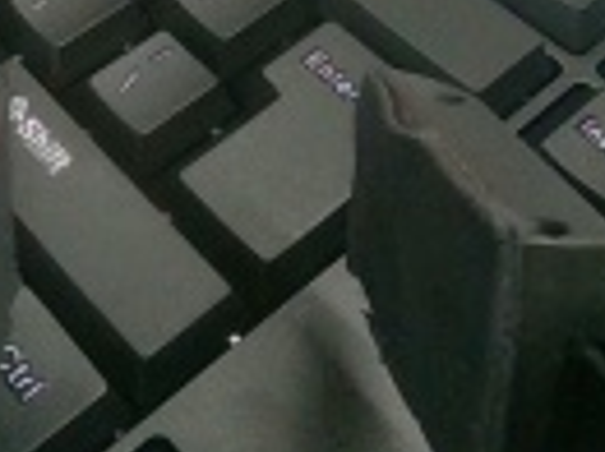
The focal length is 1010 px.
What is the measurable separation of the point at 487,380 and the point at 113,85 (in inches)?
2.88

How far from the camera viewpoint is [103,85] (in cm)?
13.3

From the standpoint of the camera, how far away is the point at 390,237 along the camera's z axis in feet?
0.31

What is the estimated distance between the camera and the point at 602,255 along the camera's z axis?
0.247 feet

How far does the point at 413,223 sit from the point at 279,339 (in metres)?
0.04

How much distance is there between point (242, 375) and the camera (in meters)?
0.12

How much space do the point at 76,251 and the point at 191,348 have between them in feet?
0.06

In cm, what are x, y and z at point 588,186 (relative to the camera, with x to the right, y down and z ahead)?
(3.5, -0.5, 13.5)

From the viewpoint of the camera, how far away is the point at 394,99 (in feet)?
0.31

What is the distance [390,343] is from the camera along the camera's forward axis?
10.3 cm

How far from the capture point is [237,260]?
0.417 ft

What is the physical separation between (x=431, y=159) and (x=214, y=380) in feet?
0.15

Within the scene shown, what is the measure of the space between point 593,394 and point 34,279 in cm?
7.1

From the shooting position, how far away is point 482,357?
0.08 m

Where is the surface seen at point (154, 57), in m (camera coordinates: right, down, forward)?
(-0.020, -0.023, 0.137)

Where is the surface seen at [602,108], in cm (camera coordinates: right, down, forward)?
(3.8, -1.6, 14.1)

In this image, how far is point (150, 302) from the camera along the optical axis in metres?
0.12
